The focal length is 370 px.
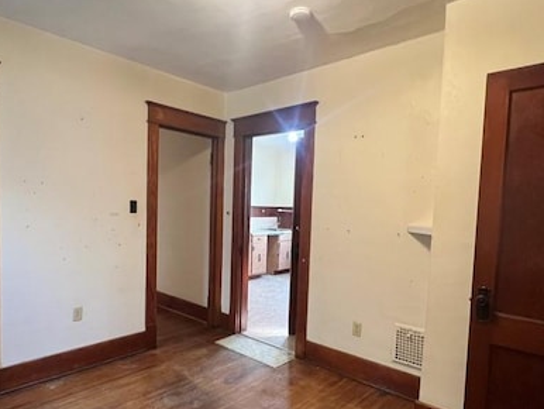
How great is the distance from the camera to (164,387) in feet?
8.25

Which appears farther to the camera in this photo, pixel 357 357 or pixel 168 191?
pixel 168 191

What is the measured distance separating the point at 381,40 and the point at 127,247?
2.48m

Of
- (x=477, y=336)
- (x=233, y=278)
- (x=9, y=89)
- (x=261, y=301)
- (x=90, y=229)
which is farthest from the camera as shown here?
(x=261, y=301)

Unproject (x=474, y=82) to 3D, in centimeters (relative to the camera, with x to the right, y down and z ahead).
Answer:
(105, -63, 211)

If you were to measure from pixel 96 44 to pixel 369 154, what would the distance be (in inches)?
85.8

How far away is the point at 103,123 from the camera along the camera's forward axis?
2838mm

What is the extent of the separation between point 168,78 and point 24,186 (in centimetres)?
155

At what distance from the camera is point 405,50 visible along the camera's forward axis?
274 cm

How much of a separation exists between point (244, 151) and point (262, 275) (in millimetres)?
3671

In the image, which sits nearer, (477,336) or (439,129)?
(477,336)

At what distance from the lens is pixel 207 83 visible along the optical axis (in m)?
3.58

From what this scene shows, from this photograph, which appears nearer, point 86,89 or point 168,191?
point 86,89

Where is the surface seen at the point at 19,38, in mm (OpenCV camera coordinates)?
(-1690, -1090, 2396)

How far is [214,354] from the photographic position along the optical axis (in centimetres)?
316

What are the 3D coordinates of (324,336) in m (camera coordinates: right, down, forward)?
(0.42, 1.10, 3.03)

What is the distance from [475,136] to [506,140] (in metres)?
0.18

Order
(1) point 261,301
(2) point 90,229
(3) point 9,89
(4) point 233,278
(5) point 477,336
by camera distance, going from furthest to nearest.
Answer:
(1) point 261,301
(4) point 233,278
(2) point 90,229
(3) point 9,89
(5) point 477,336

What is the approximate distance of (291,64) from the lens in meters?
3.11

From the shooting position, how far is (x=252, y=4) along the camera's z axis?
86.1 inches

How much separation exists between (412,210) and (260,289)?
358cm

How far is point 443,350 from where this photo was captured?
84.4 inches

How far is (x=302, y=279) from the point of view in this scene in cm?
321
